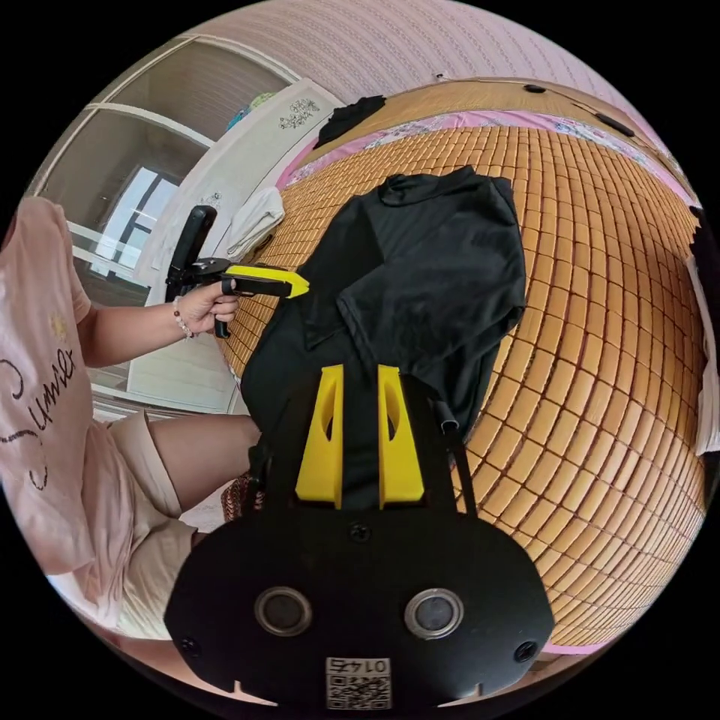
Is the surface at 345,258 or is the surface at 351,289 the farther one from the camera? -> Looks like the surface at 345,258.
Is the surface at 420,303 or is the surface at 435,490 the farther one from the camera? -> Looks like the surface at 420,303.
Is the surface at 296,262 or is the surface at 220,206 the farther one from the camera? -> Looks like the surface at 220,206.
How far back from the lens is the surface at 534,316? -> I'd estimate 7.5 in.
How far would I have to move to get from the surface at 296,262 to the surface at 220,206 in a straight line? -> Around 44.6 in, point to point.
